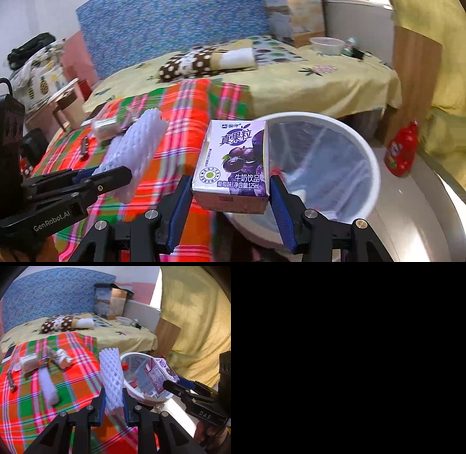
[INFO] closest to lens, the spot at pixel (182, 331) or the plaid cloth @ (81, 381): plaid cloth @ (81, 381)
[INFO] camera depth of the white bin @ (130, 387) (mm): 217
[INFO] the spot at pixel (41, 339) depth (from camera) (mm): 272
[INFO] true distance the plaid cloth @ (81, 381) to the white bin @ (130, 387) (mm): 123
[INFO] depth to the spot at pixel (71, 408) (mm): 144
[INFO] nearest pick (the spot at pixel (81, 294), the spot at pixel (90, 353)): spot at pixel (90, 353)
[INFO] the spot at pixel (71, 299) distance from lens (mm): 875
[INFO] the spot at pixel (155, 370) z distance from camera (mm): 151
